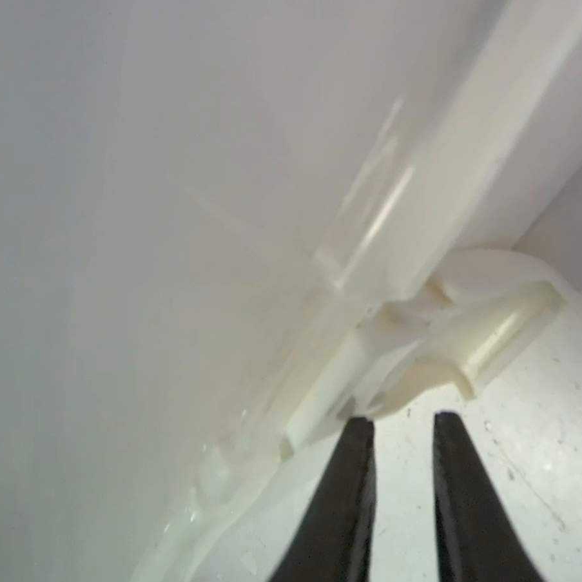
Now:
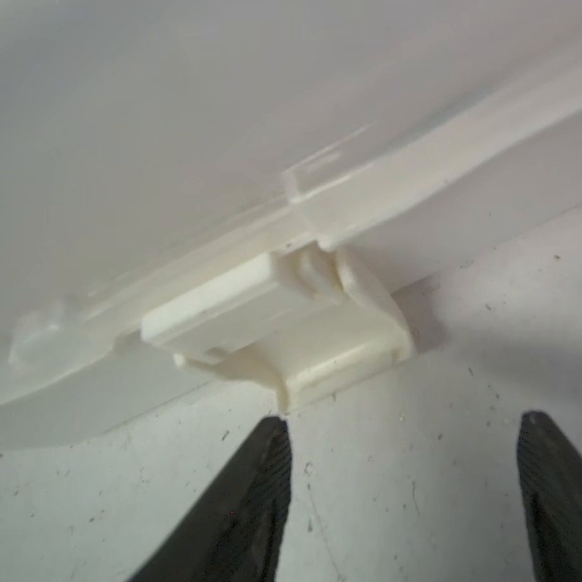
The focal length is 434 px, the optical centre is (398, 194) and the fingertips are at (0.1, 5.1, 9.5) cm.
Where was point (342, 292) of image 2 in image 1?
[454, 305]
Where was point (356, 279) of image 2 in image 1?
[460, 288]
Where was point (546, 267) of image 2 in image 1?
out of view
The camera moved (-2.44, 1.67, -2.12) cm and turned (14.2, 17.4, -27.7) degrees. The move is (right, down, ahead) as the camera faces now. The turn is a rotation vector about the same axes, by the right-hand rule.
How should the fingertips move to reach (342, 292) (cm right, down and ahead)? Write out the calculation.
Same point in image 1: (454, 305)
Lens distortion: small
Without the rotation = (454, 305) rotated by (-14.2, -17.4, 27.7) degrees = (230, 413)
Shift in y = 413 - 292 = 121 px
Pixels from centre = 413 - 194 = 219 px
Depth = (focal length * move down - pixels from centre * move ahead) / shift = (434 * 1.67 - 219 * (-2.12)) / 121 = (724.78 - (-464.28)) / 121 = 1189.06 / 121 = 9.8 cm
Right of the camera = (x - centre x) * depth / focal length = (342 - 398) * 9.8 / 434 = -1.3 cm
Down from the camera = (y - centre y) * depth / focal length = (292 - 194) * 9.8 / 434 = 2.2 cm
Offset = (right, down, depth) - fingertips = (-1.3, 2.2, 9.8) - (0.1, 5.1, 9.5) = (-1.4, -2.9, 0.3) cm
Would the fingertips close on that exact spot? no
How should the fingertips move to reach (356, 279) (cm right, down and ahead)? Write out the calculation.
Same point in image 1: (460, 288)
Lens distortion: small
Without the rotation = (460, 288) rotated by (-14.2, -17.4, 27.7) degrees = (246, 397)
Shift in y = 397 - 279 = 118 px
Pixels from centre = 397 - 194 = 203 px
Depth = (focal length * move down - pixels from centre * move ahead) / shift = (434 * 1.67 - 203 * (-2.12)) / 118 = (724.78 - (-430.36)) / 118 = 1155.14 / 118 = 9.8 cm
Right of the camera = (x - centre x) * depth / focal length = (356 - 398) * 9.8 / 434 = -0.9 cm
Down from the camera = (y - centre y) * depth / focal length = (279 - 194) * 9.8 / 434 = 1.9 cm
Offset = (right, down, depth) - fingertips = (-0.9, 1.9, 9.8) - (0.1, 5.1, 9.5) = (-1.0, -3.2, 0.3) cm
Would the fingertips close on that exact spot? no
